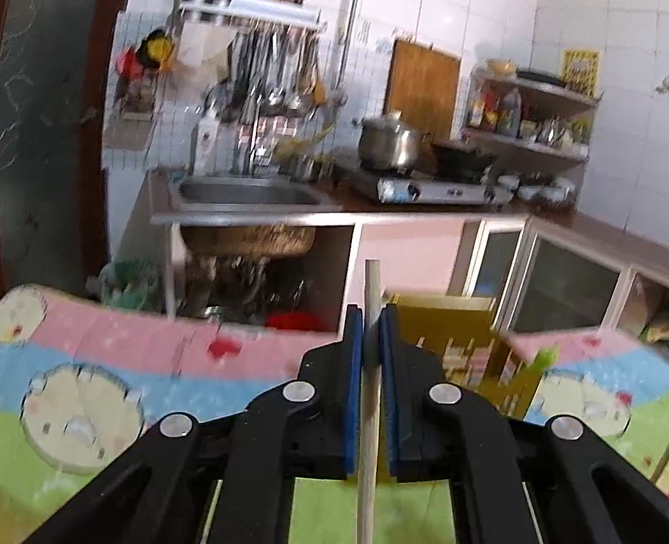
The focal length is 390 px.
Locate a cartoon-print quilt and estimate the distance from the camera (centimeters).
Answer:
(72, 427), 30.1 centimeters

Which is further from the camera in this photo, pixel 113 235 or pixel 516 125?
pixel 516 125

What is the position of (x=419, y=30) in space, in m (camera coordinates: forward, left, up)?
(1.617, -0.399, 1.160)

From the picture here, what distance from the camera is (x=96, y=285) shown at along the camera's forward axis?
1.231 meters

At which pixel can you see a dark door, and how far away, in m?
(46, 102), 1.079 m

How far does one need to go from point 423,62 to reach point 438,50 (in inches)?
5.27

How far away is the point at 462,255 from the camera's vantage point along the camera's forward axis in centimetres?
157.3

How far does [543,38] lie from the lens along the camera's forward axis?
1881 millimetres

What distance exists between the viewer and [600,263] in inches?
52.10

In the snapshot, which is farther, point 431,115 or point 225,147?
point 431,115

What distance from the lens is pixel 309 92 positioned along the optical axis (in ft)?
4.778

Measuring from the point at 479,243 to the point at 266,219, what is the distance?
914 millimetres

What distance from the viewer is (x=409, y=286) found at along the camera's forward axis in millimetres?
1521

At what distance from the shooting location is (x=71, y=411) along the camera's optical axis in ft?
1.042

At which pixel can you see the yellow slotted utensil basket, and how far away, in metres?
(460,344), 0.357 metres

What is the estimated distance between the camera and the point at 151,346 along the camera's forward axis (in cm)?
44.7

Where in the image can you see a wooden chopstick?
[371, 286]

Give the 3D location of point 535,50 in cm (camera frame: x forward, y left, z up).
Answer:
(195.6, -126.1, 137.7)

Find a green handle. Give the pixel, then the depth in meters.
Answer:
[543, 363], 0.282 meters

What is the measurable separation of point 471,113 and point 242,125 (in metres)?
1.252

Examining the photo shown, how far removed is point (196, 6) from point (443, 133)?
1365 millimetres

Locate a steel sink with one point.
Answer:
[250,197]
